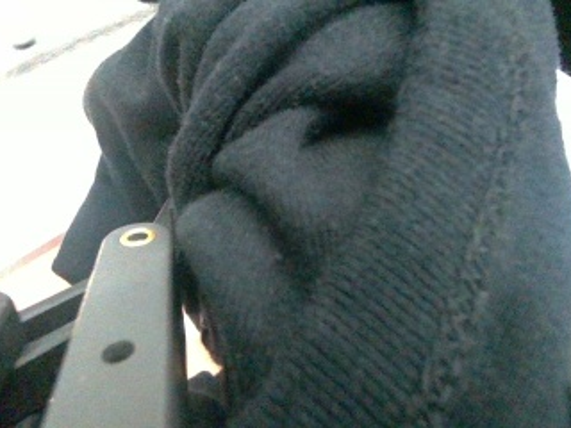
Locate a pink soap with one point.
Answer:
No pink soap in view, so I can't say.
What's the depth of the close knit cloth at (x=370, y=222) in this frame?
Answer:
I'd estimate 5.8 centimetres.
